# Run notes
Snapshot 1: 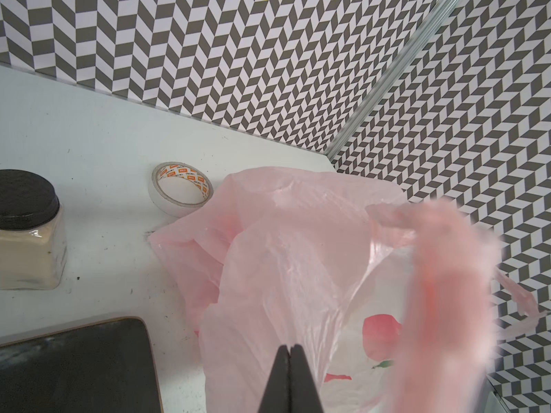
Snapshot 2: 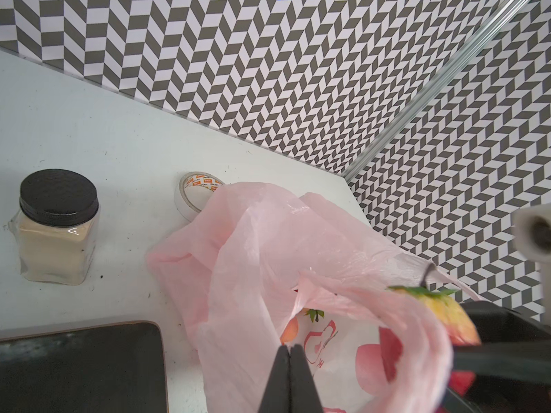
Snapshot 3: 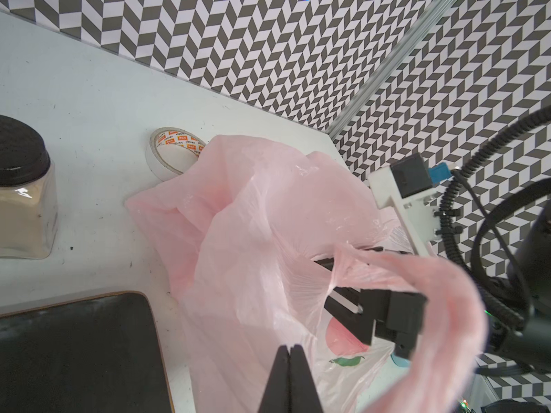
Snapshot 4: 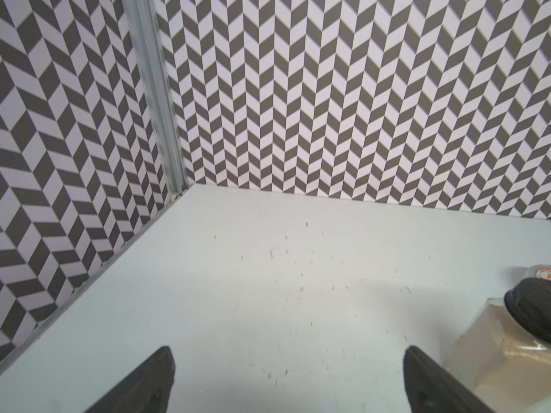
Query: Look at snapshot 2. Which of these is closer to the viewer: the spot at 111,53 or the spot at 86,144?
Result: I'd say the spot at 86,144.
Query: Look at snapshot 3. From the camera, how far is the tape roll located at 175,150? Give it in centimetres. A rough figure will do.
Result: 37 cm from the camera.
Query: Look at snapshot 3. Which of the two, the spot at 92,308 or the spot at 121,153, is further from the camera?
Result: Farther: the spot at 121,153
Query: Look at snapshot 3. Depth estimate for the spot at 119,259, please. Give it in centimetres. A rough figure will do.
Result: About 24 cm from the camera.
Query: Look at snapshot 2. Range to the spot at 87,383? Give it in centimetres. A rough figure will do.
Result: Looks like 18 cm.
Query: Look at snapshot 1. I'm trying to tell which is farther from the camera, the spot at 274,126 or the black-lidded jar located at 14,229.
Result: That would be the spot at 274,126.
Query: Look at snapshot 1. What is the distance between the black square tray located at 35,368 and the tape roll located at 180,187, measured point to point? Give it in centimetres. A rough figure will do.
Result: I get 26 cm.
